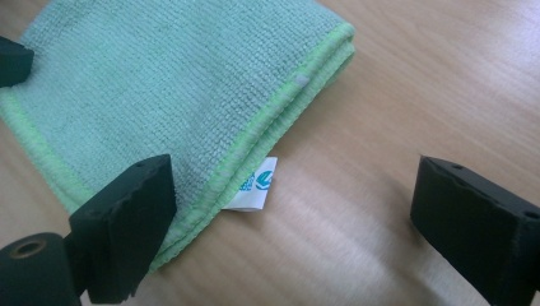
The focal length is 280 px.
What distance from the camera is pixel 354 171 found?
0.358 feet

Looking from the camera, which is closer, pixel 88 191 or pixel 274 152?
pixel 88 191

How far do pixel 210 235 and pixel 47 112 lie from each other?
3.12 inches

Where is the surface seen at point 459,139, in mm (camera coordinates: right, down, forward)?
(79, -5, 114)

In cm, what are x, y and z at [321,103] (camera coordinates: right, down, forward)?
(2.3, -2.2, 12.4)

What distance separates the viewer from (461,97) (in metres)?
0.12

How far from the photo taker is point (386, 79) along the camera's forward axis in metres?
0.13

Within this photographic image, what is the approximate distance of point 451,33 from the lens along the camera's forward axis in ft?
0.46

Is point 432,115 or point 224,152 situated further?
point 432,115

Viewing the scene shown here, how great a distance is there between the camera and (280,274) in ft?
0.31

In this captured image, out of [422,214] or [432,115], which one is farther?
[432,115]

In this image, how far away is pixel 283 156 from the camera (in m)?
0.11

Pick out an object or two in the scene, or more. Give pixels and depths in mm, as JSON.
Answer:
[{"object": "small white label", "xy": [255, 185], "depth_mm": 92}, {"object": "cloth", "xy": [166, 82], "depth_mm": 101}]

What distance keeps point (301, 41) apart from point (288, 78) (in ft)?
0.04

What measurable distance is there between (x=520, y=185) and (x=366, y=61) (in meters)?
0.08

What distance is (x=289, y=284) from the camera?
0.09 meters

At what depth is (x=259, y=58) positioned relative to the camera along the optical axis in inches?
3.67

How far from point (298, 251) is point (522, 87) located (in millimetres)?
127
